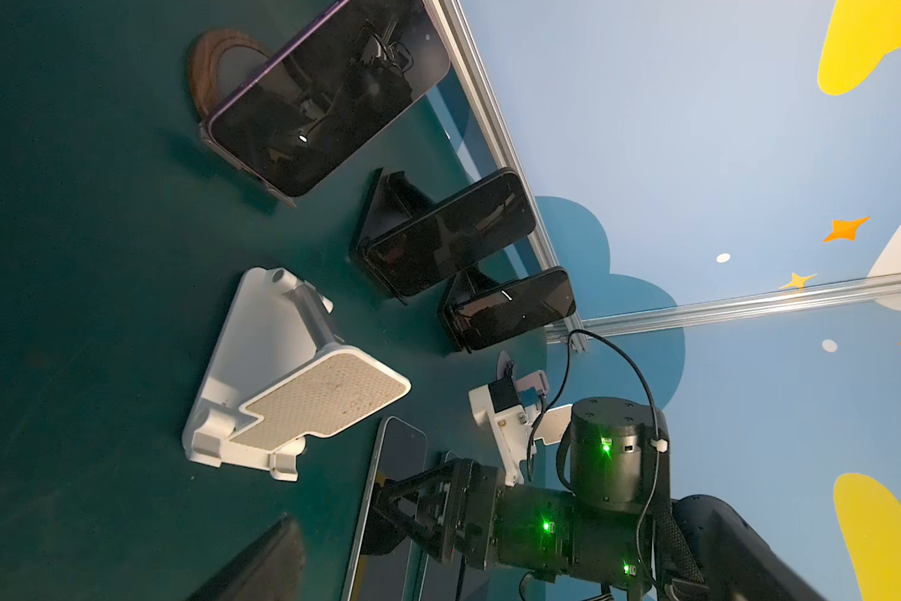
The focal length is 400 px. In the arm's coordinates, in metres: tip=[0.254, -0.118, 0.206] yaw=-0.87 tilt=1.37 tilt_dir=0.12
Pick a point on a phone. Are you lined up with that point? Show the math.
Phone: pixel (363, 63)
Going straight down, the gripper lands at: (48, 514)
Gap right in the picture ~ 0.008 m
Gap up in the picture ~ 0.216 m
Picture right, in the arm's axes = (cos(yaw), sin(yaw)) = (cos(-0.87), sin(-0.87)) = (0.645, -0.764)
Picture up, in the arm's axes = (-sin(yaw), cos(yaw)) = (0.764, 0.645)
Move = gap right * picture right + gap up * picture up = 0.008 * (0.645, -0.764) + 0.216 * (0.764, 0.645) = (0.170, 0.133) m
Target = tip + move = (0.254, -0.118) + (0.170, 0.133) = (0.424, 0.015) m
Length of the move = sqrt(0.170**2 + 0.133**2) = 0.216 m
Lined up (within 0.02 m)? 0.216 >= 0.02, so no
